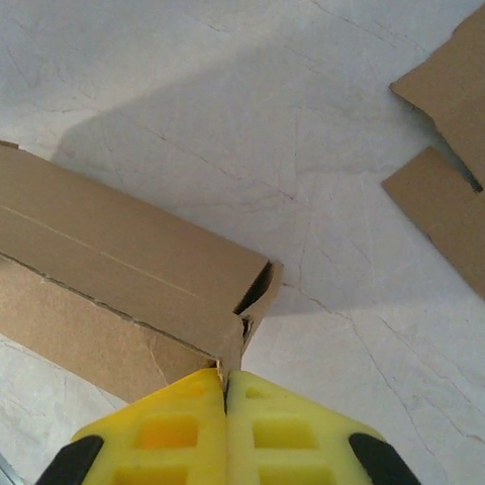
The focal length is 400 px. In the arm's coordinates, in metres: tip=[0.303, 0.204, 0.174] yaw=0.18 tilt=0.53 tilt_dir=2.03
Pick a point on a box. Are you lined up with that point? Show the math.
Box: pixel (102, 273)
Spot straight below the gripper: (265, 312)
Offset right in the picture ≈ -0.036 m
Offset up in the picture ≈ 0.028 m
Picture right, in the arm's axes = (cos(yaw), sin(yaw)) = (cos(0.18), sin(0.18)) = (0.984, 0.179)
Picture up, in the arm's axes = (-sin(yaw), cos(yaw)) = (-0.179, 0.984)
Move = offset right × picture right + offset up × picture up = -0.036 × (0.984, 0.179) + 0.028 × (-0.179, 0.984) = (-0.040, 0.021) m
Goal = tip + move = (0.303, 0.204) + (-0.040, 0.021) = (0.263, 0.225) m
Length of the move = √((-0.040)² + 0.021²) = 0.045 m
Lined up (within 0.02 m)? 0.045 ≥ 0.02, so no
